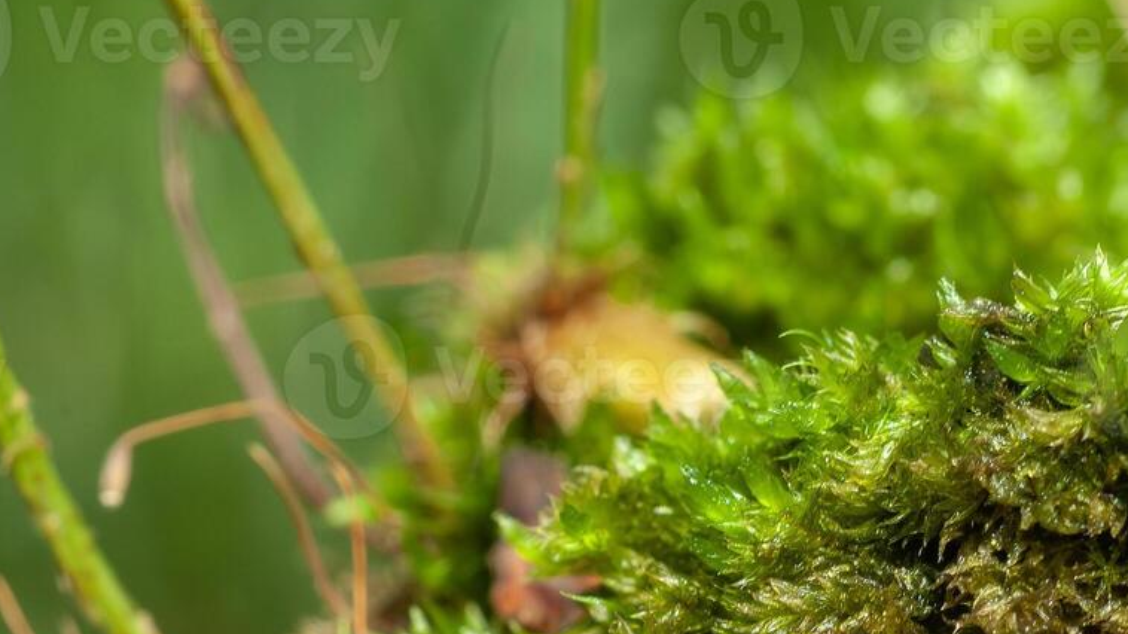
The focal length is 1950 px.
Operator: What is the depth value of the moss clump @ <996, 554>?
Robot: 9.0 cm
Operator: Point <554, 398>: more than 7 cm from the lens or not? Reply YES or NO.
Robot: YES
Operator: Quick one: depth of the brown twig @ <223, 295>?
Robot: 14.4 cm
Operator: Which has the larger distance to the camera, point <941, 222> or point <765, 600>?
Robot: point <941, 222>
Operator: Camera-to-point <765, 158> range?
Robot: 15.5 cm
